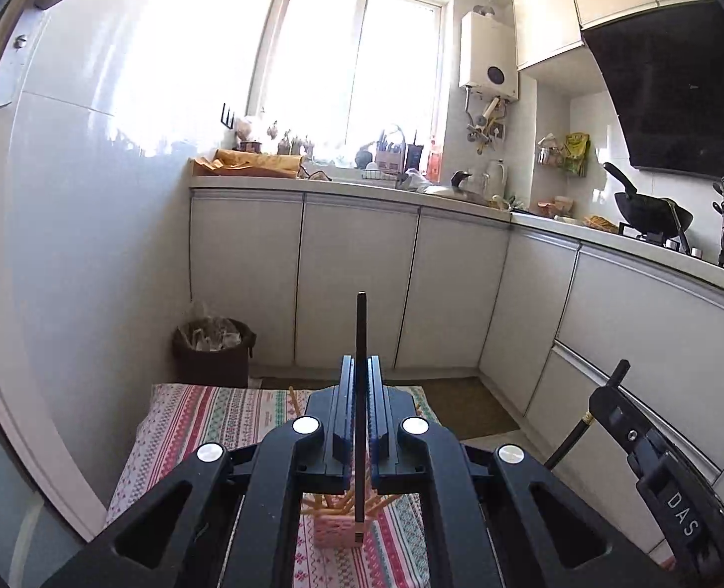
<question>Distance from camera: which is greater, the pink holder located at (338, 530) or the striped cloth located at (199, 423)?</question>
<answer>striped cloth</answer>
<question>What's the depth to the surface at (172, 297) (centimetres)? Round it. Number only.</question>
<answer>82</answer>
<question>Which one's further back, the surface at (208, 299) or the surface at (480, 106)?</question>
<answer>surface at (480, 106)</answer>
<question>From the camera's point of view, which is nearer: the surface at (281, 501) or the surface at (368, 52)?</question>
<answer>surface at (281, 501)</answer>
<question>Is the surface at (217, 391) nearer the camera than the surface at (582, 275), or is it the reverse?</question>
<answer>surface at (217, 391)</answer>
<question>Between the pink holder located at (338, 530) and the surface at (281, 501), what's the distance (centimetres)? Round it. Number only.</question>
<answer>34</answer>
